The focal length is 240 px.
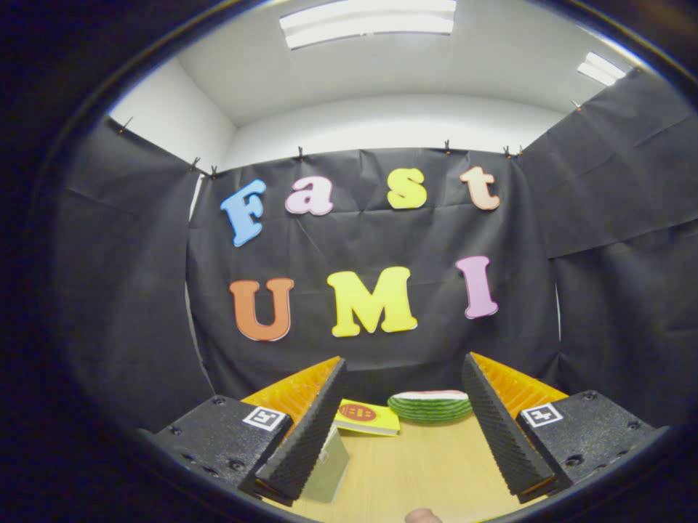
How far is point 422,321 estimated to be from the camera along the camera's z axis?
0.958 metres

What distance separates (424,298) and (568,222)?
0.830 metres

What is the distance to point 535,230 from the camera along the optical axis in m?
0.959

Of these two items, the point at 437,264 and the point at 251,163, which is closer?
the point at 437,264

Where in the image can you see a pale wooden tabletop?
[424, 472]

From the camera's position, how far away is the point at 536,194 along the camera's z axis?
3.184 feet

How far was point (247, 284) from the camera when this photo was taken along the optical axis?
1.128 meters

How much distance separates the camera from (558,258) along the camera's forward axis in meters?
0.833

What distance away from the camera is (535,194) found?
97.7 cm

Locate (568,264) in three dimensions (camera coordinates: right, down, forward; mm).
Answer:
(1004, 0, 762)

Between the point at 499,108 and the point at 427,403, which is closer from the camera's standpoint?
the point at 427,403

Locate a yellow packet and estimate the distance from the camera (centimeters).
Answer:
[366,418], 63.0 centimeters

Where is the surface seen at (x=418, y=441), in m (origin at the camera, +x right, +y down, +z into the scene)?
(0.167, 0.629, 0.501)

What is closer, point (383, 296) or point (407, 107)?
point (383, 296)

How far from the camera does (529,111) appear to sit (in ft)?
5.096

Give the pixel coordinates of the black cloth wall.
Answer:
(620, 218)

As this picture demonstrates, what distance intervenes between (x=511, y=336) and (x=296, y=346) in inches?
39.15

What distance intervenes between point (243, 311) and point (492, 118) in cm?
270.4

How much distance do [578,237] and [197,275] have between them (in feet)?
6.352

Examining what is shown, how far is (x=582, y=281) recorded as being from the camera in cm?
66.2
